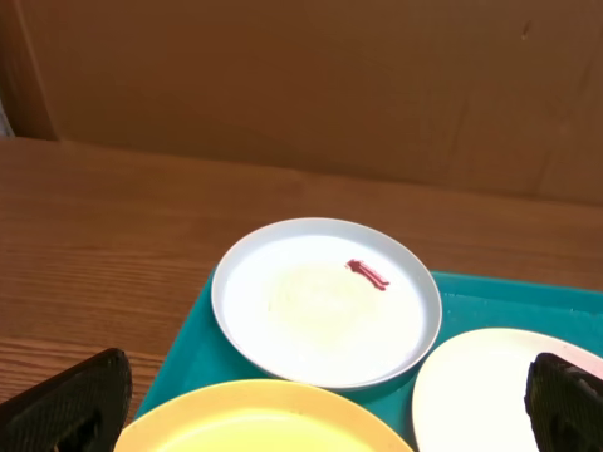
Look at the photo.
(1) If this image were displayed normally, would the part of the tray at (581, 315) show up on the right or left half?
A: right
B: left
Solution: A
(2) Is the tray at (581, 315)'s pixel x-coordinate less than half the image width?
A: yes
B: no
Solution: B
